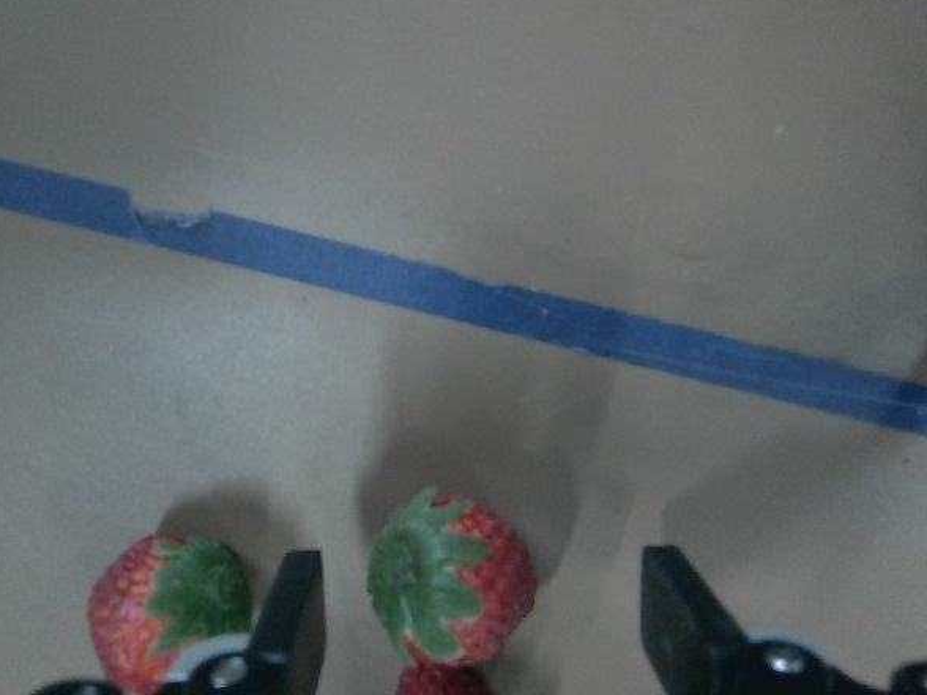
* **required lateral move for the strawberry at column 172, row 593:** left
